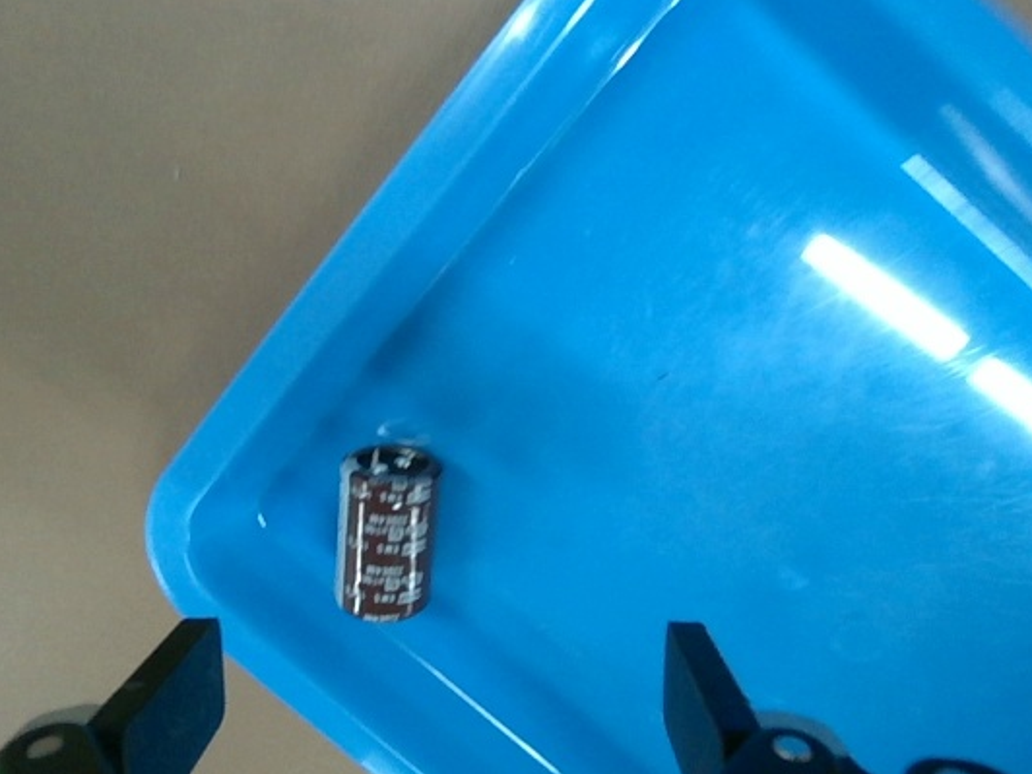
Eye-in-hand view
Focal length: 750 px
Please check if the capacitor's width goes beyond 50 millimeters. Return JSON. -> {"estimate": false}
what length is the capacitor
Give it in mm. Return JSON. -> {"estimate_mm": 51}
